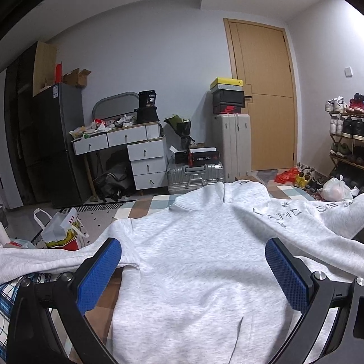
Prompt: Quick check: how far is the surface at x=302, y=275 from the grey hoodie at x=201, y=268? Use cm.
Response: 24 cm

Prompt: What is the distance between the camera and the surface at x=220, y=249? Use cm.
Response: 35 cm

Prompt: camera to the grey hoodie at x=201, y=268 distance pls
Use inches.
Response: 11 in

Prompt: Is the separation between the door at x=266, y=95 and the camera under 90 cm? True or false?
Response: False

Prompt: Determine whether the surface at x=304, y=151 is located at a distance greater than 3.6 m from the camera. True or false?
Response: False

